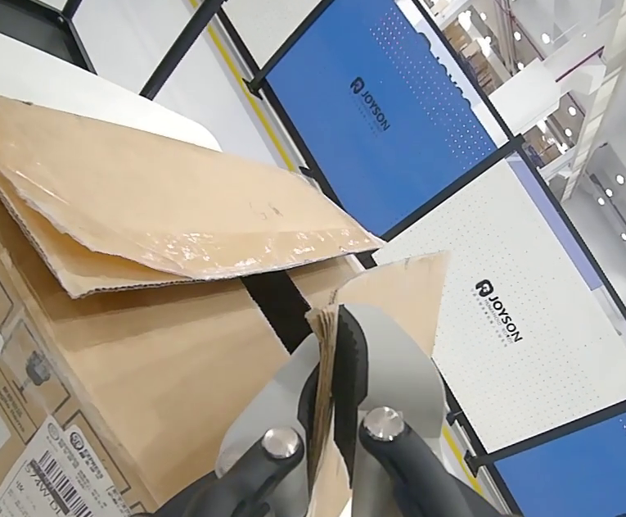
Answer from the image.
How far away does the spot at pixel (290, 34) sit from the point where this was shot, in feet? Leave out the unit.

9.5

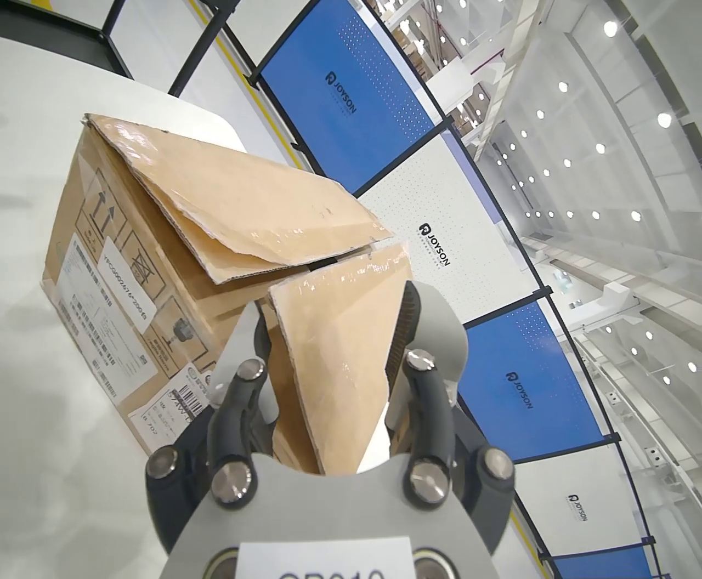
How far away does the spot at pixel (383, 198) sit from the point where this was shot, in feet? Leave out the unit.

7.6

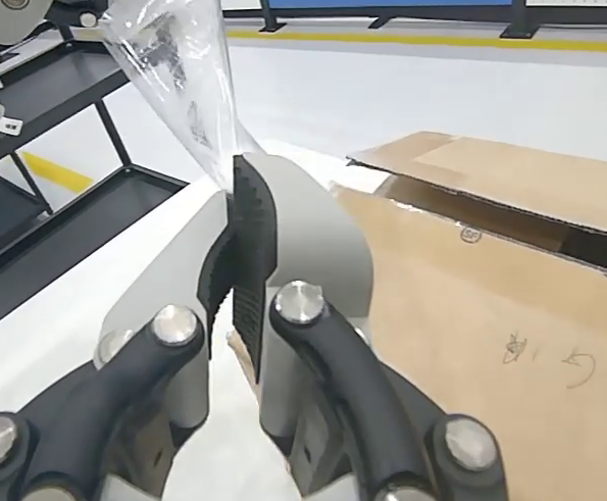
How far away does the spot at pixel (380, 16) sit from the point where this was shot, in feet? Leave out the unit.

8.6

